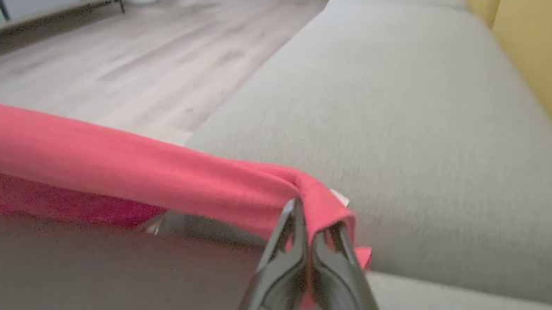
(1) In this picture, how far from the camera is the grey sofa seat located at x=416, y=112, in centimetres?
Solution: 48.6 centimeters
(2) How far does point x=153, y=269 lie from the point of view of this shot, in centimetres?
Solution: 27.0 centimeters
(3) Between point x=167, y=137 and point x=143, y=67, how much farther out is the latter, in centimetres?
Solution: 57.2 centimeters
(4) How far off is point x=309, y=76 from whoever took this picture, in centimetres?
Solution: 61.2 centimeters
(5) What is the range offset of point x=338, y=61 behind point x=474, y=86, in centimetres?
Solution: 9.5 centimeters
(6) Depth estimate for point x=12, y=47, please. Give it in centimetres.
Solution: 210.8 centimeters
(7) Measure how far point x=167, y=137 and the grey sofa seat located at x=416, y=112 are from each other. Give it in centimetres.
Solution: 89.2 centimeters
